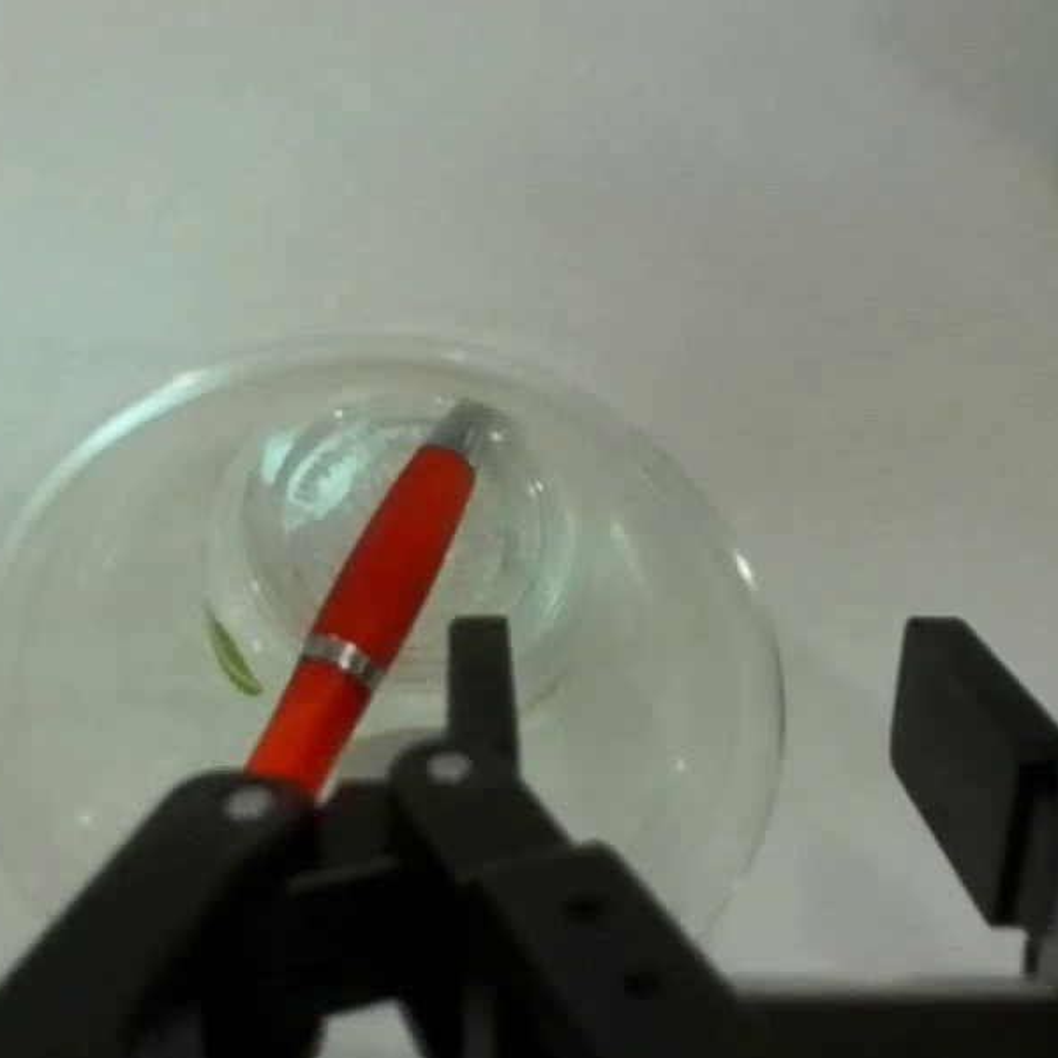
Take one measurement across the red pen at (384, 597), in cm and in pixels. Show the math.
Physical span ≈ 1.3 cm
Opposite edges: (339, 574), (417, 615)
Span in pixels = √((417 − 339)² + (615 − 574)²) = 88 px
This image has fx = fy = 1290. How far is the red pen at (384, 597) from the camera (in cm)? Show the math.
Depth = focal length × physical span ÷ span in pixels = 1290 × 1.3 ÷ 88 = 19.1 cm
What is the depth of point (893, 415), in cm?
21.2
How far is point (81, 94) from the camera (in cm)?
19.7
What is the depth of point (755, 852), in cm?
24.0
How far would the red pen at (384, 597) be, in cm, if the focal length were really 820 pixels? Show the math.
Depth = focal length × physical span ÷ span in pixels = 820 × 1.3 ÷ 88 = 12.1 cm
